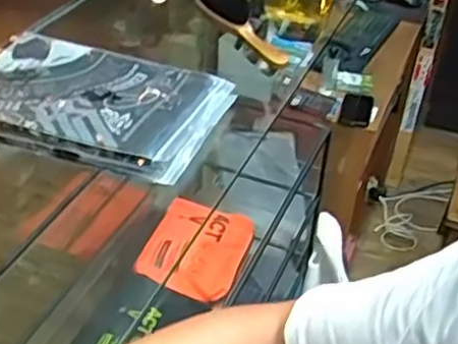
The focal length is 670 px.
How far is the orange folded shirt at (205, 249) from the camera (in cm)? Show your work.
Opposite edges: (222, 211), (183, 296)
Real size ~ 20.9 cm
Size in pixels = sqrt((222 - 183)**2 + (296 - 211)**2) = 94 px
Depth = focal length * real size / size in pixels = 670 * 20.9 / 94 = 149.0 cm
